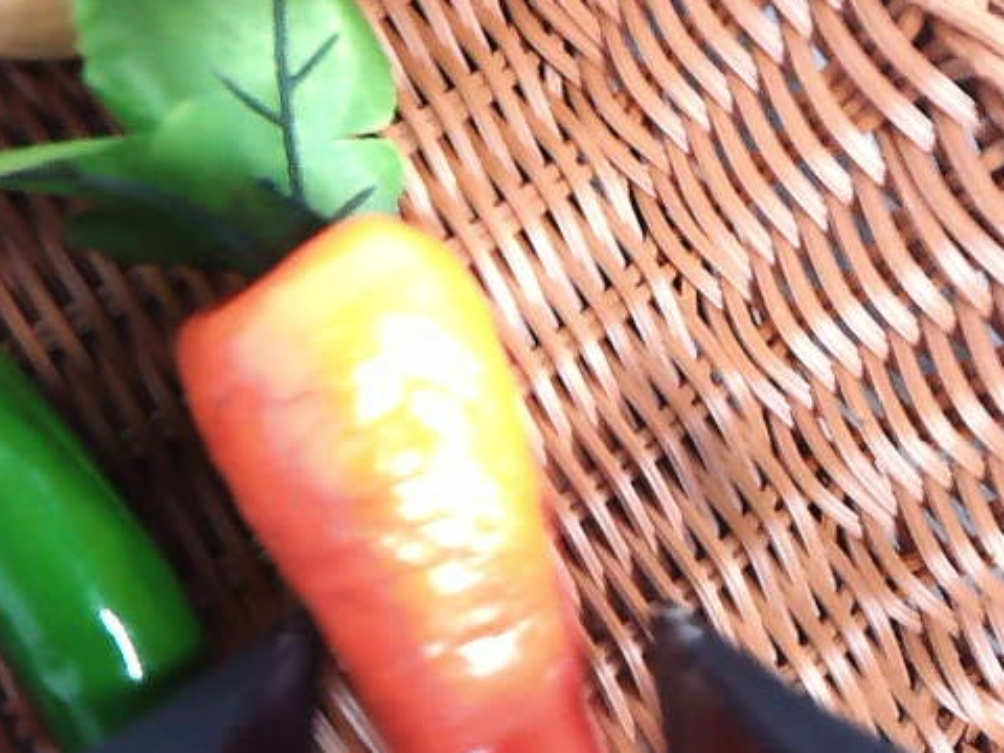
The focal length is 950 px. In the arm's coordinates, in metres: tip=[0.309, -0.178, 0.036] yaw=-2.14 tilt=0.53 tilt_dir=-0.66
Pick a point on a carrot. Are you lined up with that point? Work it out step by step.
Carrot: pixel (421, 546)
Going straight down, the gripper lands at: (488, 634)
Error right in the image ≈ -0.009 m
Error up in the image ≈ 0.011 m
Image right, in the arm's axes = (cos(yaw), sin(yaw)) = (cos(-2.14), sin(-2.14)) = (-0.539, -0.842)
Image up, in the arm's axes = (-sin(yaw), cos(yaw)) = (0.842, -0.539)
Move = error right * image right + error up * image up = -0.009 * (-0.539, -0.842) + 0.011 * (0.842, -0.539) = (0.014, 0.002) m
Target = tip + move = (0.309, -0.178) + (0.014, 0.002) = (0.323, -0.176) m
Length of the move = sqrt(0.014^2 + 0.002^2) = 0.014 m
Lined up (within 0.02 m)? 0.014 < 0.02, so yes
